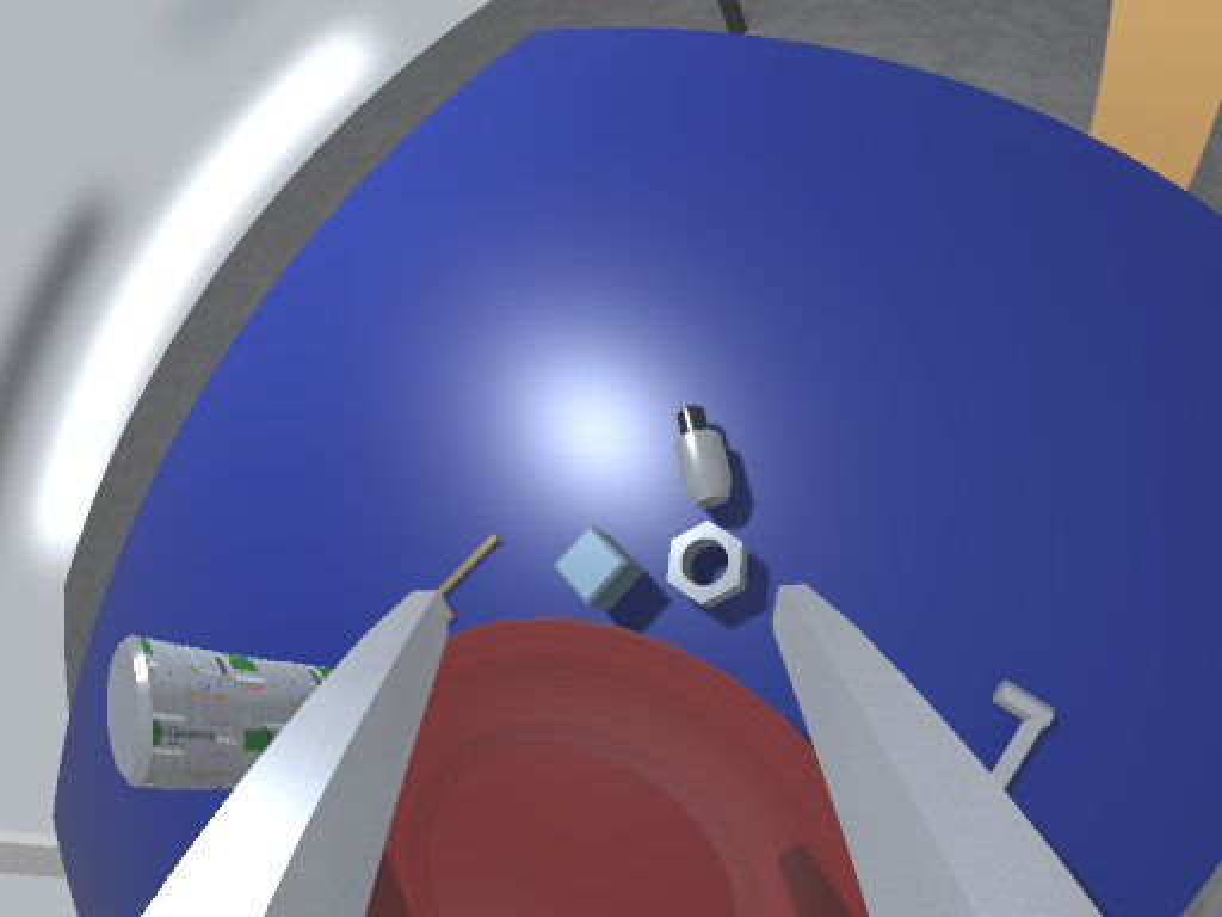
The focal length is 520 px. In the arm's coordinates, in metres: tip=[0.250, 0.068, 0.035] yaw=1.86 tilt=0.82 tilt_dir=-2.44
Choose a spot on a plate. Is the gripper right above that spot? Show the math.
Plate: pixel (607, 789)
Spot straight below the gripper: (718, 635)
Error right in the image ≈ -0.043 m
Error up in the image ≈ -0.058 m
Image right, in the arm's axes = (cos(yaw), sin(yaw)) = (cos(1.86), sin(1.86)) = (-0.285, 0.958)
Image up, in the arm's axes = (-sin(yaw), cos(yaw)) = (-0.958, -0.285)
Move = error right × image right + error up × image up = -0.043 × (-0.285, 0.958) + (-0.058) × (-0.958, -0.285) = (0.068, -0.025) m
New position = tip + move = (0.250, 0.068) + (0.068, -0.025) = (0.318, 0.043) m
Length of the move = √(0.068² + (-0.025)²) = 0.072 m
Lined up (within 0.02 m)? 0.072 ≥ 0.02, so no
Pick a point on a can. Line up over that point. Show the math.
Can: pixel (196, 712)
Spot straight below the gripper: (718, 635)
Error right in the image ≈ -0.178 m
Error up in the image ≈ -0.044 m
Image right, in the arm's axes = (cos(yaw), sin(yaw)) = (cos(1.86), sin(1.86)) = (-0.285, 0.958)
Image up, in the arm's axes = (-sin(yaw), cos(yaw)) = (-0.958, -0.285)
Move = error right × image right + error up × image up = -0.178 × (-0.285, 0.958) + (-0.044) × (-0.958, -0.285) = (0.093, -0.158) m
New position = tip + move = (0.250, 0.068) + (0.093, -0.158) = (0.343, -0.090) m
Length of the move = √(0.093² + (-0.158)²) = 0.183 m
Lined up before the move (within 0.02 m)? 0.183 ≥ 0.02, so no
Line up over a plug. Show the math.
Plug: pixel (702, 459)
Spot straight below the gripper: (718, 635)
Error right in the image ≈ 0.002 m
Error up in the image ≈ 0.061 m
Image right, in the arm's axes = (cos(yaw), sin(yaw)) = (cos(1.86), sin(1.86)) = (-0.285, 0.958)
Image up, in the arm's axes = (-sin(yaw), cos(yaw)) = (-0.958, -0.285)
Move = error right × image right + error up × image up = 0.002 × (-0.285, 0.958) + 0.061 × (-0.958, -0.285) = (-0.059, -0.015) m
New position = tip + move = (0.250, 0.068) + (-0.059, -0.015) = (0.191, 0.053) m
Length of the move = √((-0.059)² + (-0.015)²) = 0.061 m
Lined up before the move (within 0.02 m)? 0.061 ≥ 0.02, so no
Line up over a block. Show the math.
Block: pixel (597, 569)
Spot straight below the gripper: (718, 635)
Error right in the image ≈ -0.038 m
Error up in the image ≈ 0.025 m
Image right, in the arm's axes = (cos(yaw), sin(yaw)) = (cos(1.86), sin(1.86)) = (-0.285, 0.958)
Image up, in the arm's axes = (-sin(yaw), cos(yaw)) = (-0.958, -0.285)
Move = error right × image right + error up × image up = -0.038 × (-0.285, 0.958) + 0.025 × (-0.958, -0.285) = (-0.013, -0.044) m
New position = tip + move = (0.250, 0.068) + (-0.013, -0.044) = (0.237, 0.024) m
Length of the move = √((-0.013)² + (-0.044)²) = 0.046 m
Lined up before the move (within 0.02 m)? 0.046 ≥ 0.02, so no
